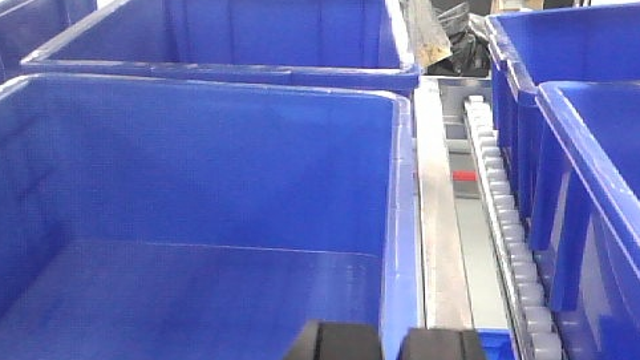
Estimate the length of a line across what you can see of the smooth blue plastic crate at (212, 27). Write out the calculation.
Actual span ≈ 35.7 cm
Opposite edges: (85, 20), (407, 40)
Span in the image = √((407 - 85)² + (40 - 20)²) = 323 px
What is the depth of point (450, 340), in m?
0.11
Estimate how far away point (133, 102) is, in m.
0.56
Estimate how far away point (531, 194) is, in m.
0.68
